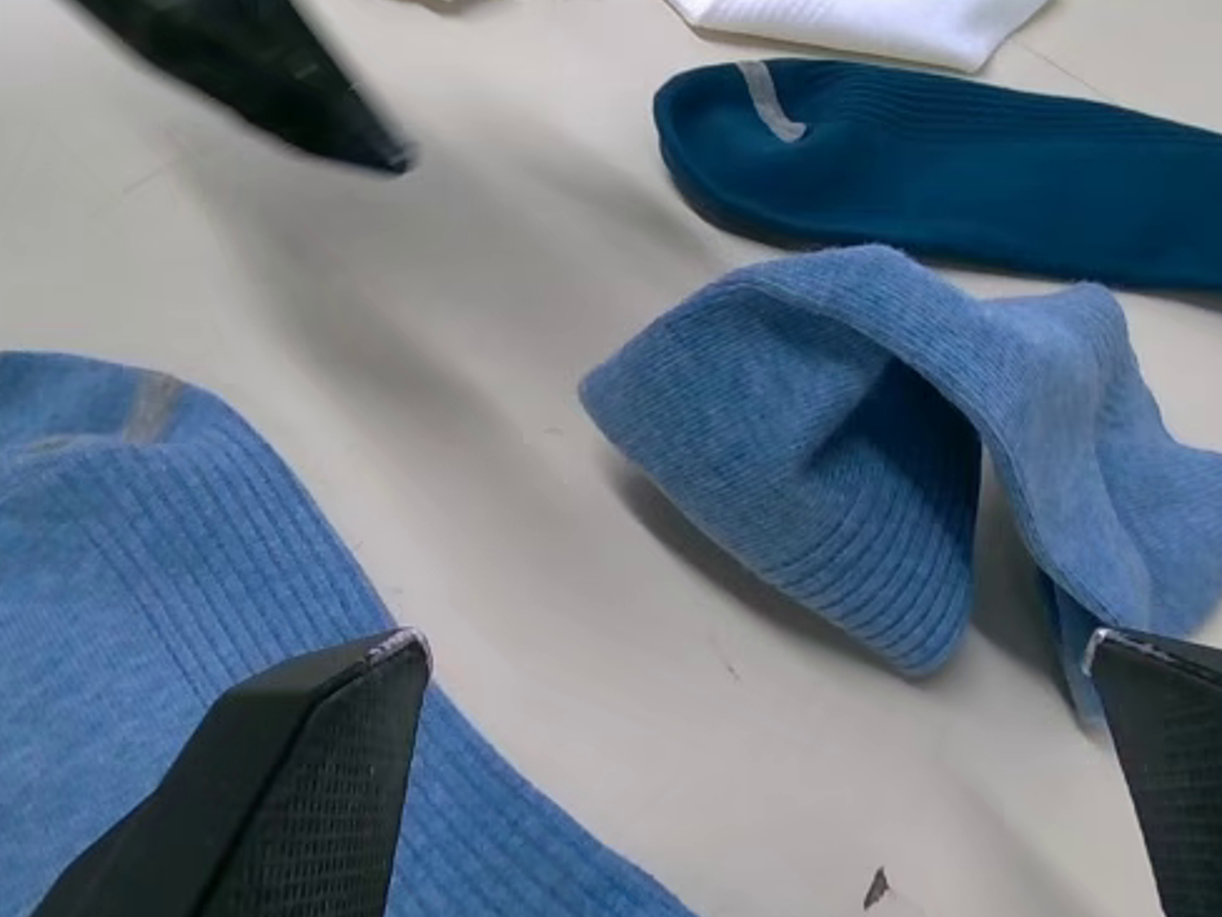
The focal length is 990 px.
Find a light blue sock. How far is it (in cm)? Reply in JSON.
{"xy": [810, 407], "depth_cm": 16.1}
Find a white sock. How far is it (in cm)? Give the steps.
Location: (942, 13)
Opposite edges: (684, 17), (1027, 17)
Size in the image = 1027 - 684 = 343 px
True size ~ 11.8 cm
Depth = focal length * true size / size in the image = 990 * 11.8 / 343 = 34.1 cm
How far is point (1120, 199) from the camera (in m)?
0.261
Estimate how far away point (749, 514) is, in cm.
17.1
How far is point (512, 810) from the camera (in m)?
0.158
